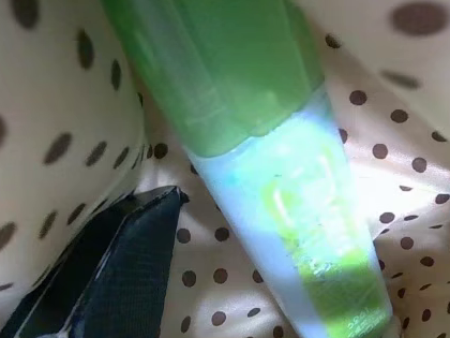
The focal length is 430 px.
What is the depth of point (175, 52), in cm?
6.1
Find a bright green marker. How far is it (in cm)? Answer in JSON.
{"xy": [238, 64], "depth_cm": 6.3}
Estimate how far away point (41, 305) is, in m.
0.061
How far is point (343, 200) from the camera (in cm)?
8.4
